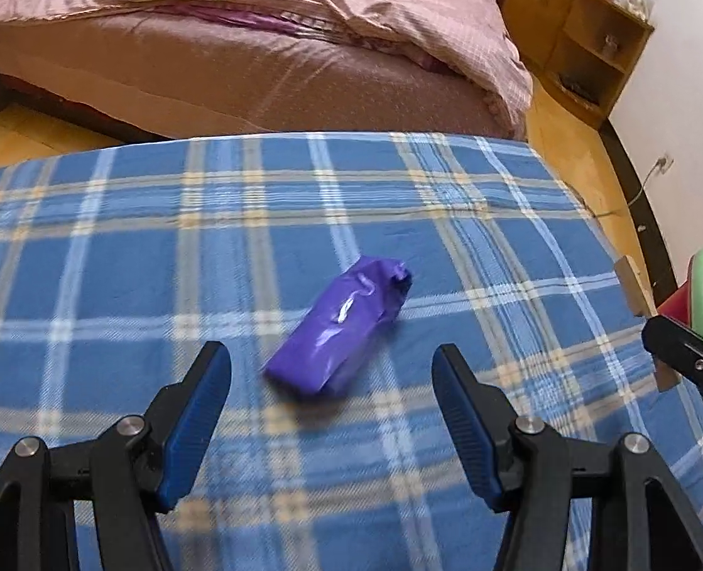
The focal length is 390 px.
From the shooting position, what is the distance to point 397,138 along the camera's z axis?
0.945 feet

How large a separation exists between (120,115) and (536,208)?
1.082 metres

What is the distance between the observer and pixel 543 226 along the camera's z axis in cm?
26.2

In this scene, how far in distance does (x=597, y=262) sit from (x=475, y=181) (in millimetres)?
116

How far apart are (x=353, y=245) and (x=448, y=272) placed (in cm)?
5.6

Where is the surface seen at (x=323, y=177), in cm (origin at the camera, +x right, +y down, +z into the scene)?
(-1.8, -7.0, 24.4)

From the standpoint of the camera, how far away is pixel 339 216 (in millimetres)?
226

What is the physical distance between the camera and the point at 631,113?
1552 millimetres

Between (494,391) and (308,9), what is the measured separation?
31.74 inches

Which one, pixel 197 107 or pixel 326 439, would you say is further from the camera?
pixel 197 107

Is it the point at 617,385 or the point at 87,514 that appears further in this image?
the point at 617,385

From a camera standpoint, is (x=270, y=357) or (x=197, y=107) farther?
(x=197, y=107)

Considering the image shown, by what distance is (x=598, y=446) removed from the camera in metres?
0.074

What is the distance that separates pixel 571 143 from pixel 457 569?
2103 mm

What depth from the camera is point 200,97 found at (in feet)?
2.514

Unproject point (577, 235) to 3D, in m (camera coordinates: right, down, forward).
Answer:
(0.178, -0.035, 0.267)

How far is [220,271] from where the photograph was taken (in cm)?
18.8

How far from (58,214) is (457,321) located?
24.1 cm

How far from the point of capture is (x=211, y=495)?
127 mm

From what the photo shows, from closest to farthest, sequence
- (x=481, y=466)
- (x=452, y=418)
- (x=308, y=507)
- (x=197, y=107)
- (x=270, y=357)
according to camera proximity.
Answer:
(x=481, y=466), (x=452, y=418), (x=308, y=507), (x=270, y=357), (x=197, y=107)

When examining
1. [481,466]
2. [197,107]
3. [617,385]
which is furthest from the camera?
[197,107]

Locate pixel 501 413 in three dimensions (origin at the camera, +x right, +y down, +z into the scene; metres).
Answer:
(0.036, 0.031, 0.085)

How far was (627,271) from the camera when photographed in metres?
0.167
